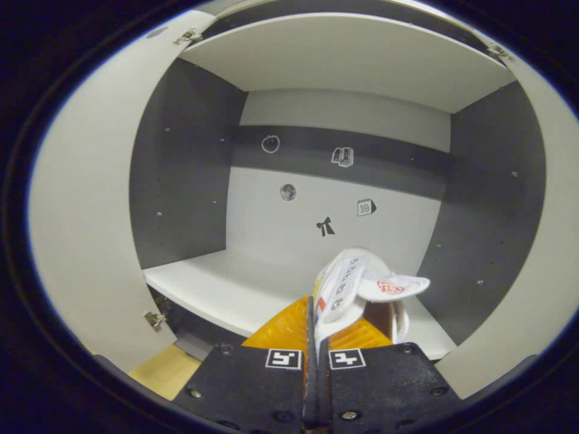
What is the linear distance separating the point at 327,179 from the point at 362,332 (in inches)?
13.63

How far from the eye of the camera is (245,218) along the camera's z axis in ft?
1.549

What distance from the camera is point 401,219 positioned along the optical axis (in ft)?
1.143

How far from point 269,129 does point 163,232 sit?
1.099 feet

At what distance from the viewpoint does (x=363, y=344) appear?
7.4 centimetres

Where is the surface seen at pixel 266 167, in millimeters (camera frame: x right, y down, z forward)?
(-55, -128, 426)

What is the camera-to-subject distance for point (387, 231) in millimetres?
364

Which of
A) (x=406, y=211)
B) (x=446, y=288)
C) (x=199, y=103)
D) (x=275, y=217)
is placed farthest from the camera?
(x=275, y=217)

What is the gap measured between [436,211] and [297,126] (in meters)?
0.366

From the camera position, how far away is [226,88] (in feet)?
1.061

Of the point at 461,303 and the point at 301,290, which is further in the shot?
the point at 301,290

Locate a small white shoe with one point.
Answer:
[348,283]

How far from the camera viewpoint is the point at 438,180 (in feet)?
0.993

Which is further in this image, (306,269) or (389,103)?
(306,269)

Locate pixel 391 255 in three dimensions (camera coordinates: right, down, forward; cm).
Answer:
(21.9, 9.5, 37.1)

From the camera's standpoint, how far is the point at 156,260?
0.280 m

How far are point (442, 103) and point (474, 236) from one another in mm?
310

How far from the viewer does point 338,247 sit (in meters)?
0.409
